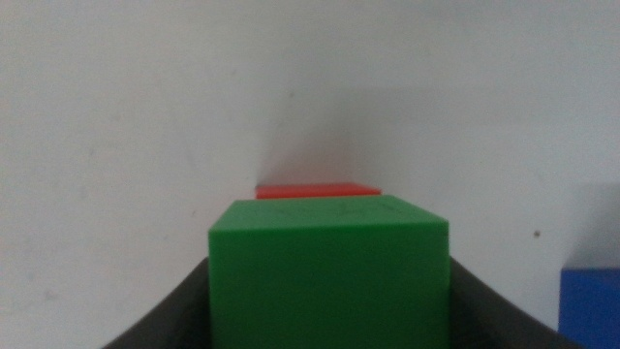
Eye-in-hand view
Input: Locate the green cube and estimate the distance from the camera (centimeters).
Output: [329, 246], 9.8 centimetres
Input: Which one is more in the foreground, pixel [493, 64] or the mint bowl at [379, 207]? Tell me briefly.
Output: This photo doesn't show any mint bowl.
